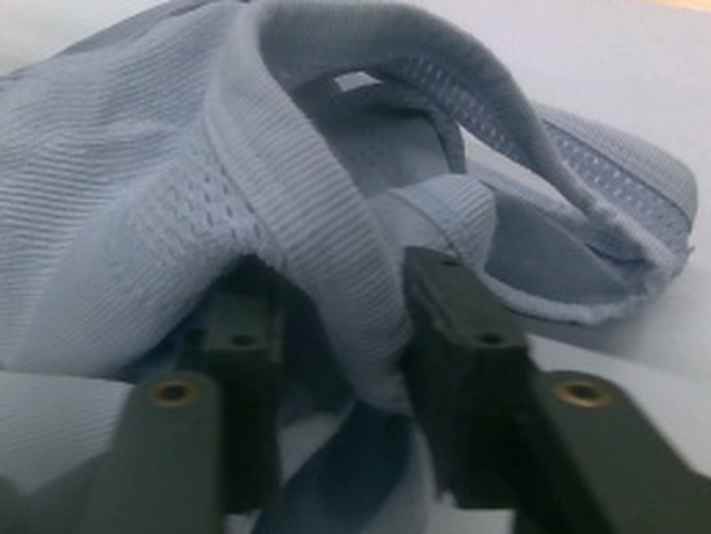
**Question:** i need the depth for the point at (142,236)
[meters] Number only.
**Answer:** 0.098

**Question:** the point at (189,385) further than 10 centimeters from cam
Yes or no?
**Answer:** No

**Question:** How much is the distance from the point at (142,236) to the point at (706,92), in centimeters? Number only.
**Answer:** 25.1

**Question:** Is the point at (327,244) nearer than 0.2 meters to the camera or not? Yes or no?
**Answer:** Yes

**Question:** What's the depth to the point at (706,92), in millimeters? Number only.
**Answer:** 262

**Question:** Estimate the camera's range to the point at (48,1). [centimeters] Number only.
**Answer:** 31.0

